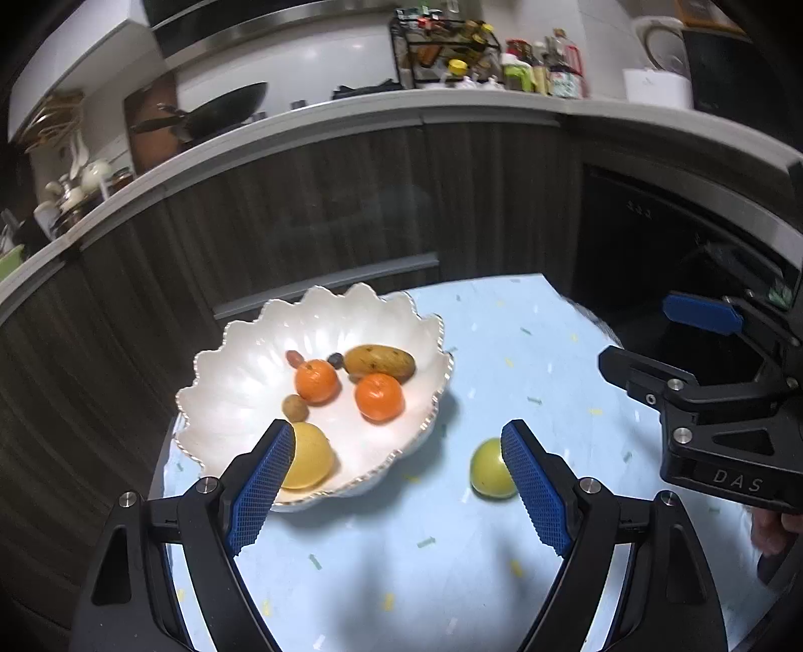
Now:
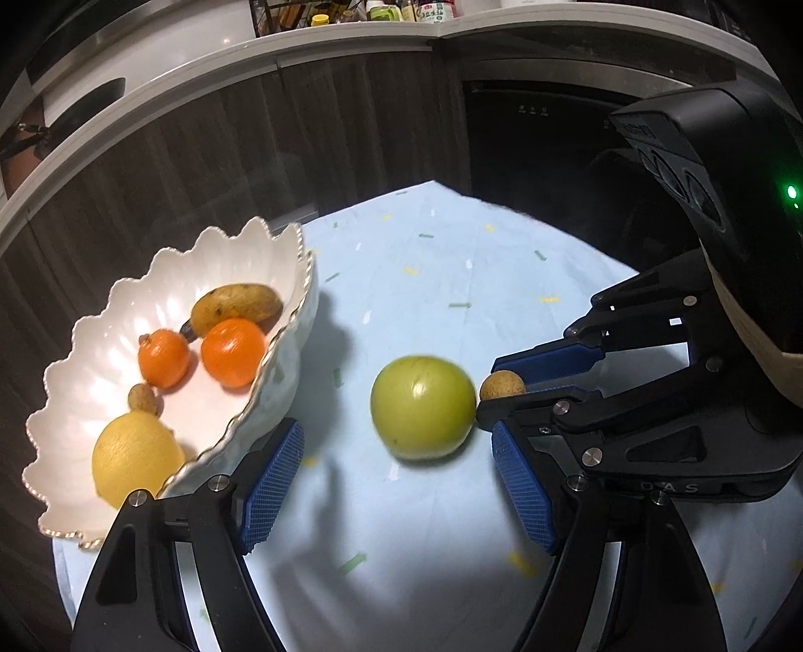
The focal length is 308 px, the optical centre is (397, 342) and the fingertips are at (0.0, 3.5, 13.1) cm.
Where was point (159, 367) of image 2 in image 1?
[315, 389]
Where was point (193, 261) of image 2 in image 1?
[343, 307]
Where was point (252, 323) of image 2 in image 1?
[394, 379]
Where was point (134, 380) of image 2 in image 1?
[287, 390]
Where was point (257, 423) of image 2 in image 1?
[404, 456]
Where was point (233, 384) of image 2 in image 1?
[374, 418]
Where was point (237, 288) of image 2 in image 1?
[388, 351]
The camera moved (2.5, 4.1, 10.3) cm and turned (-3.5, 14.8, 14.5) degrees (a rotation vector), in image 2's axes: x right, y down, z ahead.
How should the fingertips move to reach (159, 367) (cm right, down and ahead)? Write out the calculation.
In image 1: (315, 389)
Lens distortion: too large to triangulate
Estimated depth ≈ 17.3 cm
Right of the camera ≈ -17.2 cm
Down from the camera ≈ 1.8 cm
Offset = (right, down, depth) - fingertips = (-17.2, 1.8, 17.3) - (0.0, 3.5, 13.1) = (-17.2, -1.7, 4.2) cm
Would the fingertips close on that exact spot? no
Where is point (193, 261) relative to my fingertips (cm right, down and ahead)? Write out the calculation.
In image 1: (343, 307)
Lens distortion: too large to triangulate
Estimated depth ≈ 24.6 cm
Right of the camera ≈ -20.0 cm
Down from the camera ≈ -7.9 cm
Offset = (right, down, depth) - fingertips = (-20.0, -7.9, 24.6) - (0.0, 3.5, 13.1) = (-20.0, -11.4, 11.5) cm
Would the fingertips close on that exact spot? no
